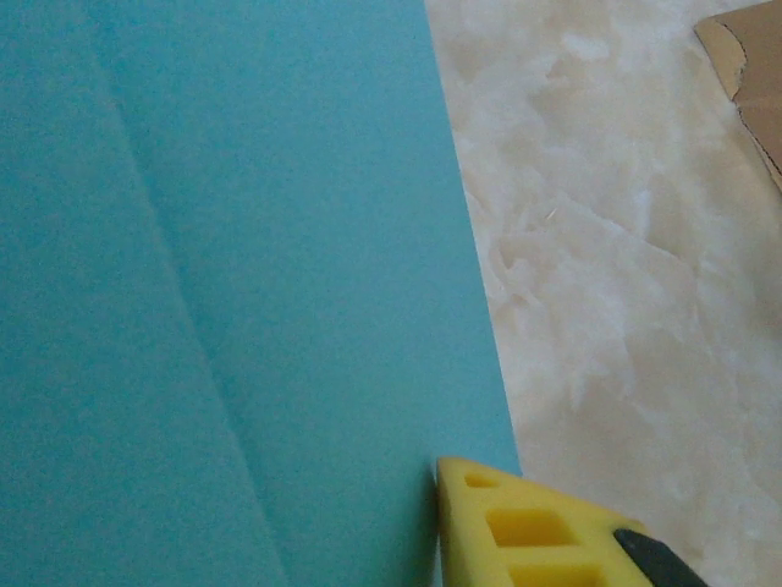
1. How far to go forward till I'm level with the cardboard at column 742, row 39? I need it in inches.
8.8 inches
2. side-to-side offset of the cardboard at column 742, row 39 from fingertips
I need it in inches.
right 7.5 inches
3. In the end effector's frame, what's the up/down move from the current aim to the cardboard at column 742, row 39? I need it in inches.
up 3.4 inches
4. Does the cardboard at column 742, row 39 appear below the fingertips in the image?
no
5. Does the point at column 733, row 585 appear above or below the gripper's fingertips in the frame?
below
